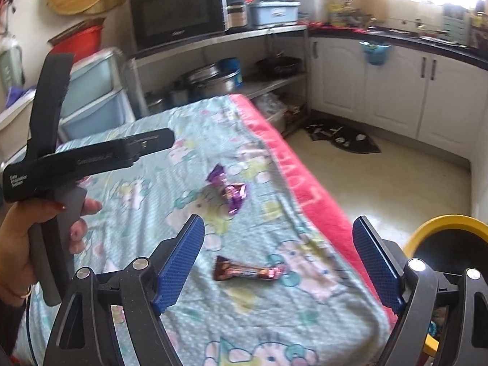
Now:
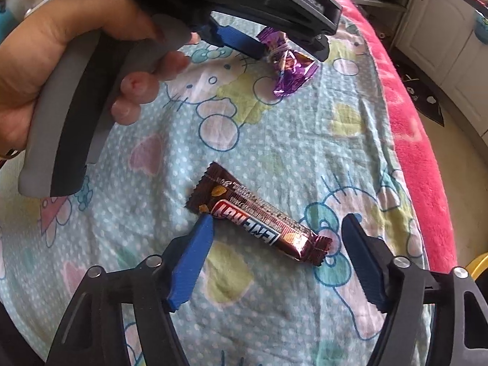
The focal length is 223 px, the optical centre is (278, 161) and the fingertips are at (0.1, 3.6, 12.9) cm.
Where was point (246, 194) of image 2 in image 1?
[237, 263]
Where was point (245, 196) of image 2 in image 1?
[237, 264]
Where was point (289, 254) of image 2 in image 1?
[266, 278]
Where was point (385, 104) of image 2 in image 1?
[291, 190]
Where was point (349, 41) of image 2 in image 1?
[262, 156]
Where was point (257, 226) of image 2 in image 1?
[247, 273]
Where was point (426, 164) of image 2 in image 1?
[326, 209]
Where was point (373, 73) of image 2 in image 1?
[280, 173]
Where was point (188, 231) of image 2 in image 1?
[219, 288]
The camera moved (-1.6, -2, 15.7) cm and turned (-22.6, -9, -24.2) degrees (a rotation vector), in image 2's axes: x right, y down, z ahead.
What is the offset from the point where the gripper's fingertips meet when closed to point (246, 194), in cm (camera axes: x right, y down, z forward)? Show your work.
In image 1: (237, 263)
Lens distortion: too large to triangulate
Depth by eye ≈ 12.4 cm
Right of the camera = (x - centre x) · depth / focal length = (246 - 278) · 12.4 / 223 = -1.8 cm
Down from the camera = (y - centre y) · depth / focal length = (194 - 161) · 12.4 / 223 = 1.8 cm
From the fingertips = (right, down, depth) - fingertips = (-1.8, 1.8, 12.4) - (0.1, 3.6, 12.9) = (-1.9, -1.8, -0.5) cm
Would the fingertips close on that exact spot? no
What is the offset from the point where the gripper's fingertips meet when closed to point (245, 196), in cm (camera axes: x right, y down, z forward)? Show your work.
In image 1: (237, 264)
Lens distortion: too large to triangulate
Depth by eye ≈ 12.3 cm
Right of the camera = (x - centre x) · depth / focal length = (245 - 278) · 12.3 / 223 = -1.8 cm
Down from the camera = (y - centre y) · depth / focal length = (196 - 161) · 12.3 / 223 = 1.9 cm
From the fingertips = (right, down, depth) - fingertips = (-1.8, 1.9, 12.3) - (0.1, 3.6, 12.9) = (-1.9, -1.7, -0.6) cm
Would the fingertips close on that exact spot? maybe
